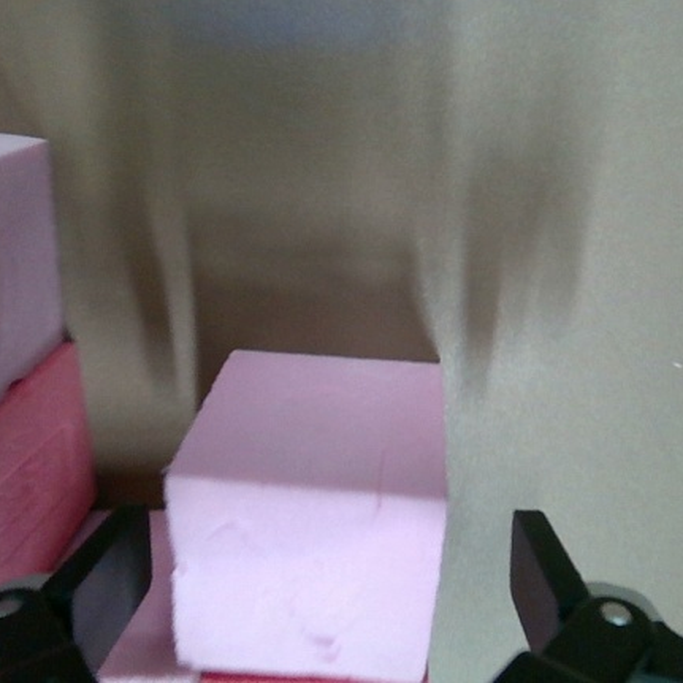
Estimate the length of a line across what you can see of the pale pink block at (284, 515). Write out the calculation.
Real size ≈ 5.9 cm
Endpoints: (166, 507), (445, 526)
Size in the image = √((445 − 166)² + (526 − 507)²) = 280 px
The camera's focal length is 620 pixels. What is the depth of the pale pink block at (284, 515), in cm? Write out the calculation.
Depth = focal length × real size / size in the image = 620 × 5.9 / 280 = 13.1 cm
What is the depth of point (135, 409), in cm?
19.1
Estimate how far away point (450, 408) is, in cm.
18.8
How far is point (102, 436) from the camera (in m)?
0.196
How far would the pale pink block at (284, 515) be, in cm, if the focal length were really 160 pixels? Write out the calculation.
Depth = focal length × real size / size in the image = 160 × 5.9 / 280 = 3.4 cm
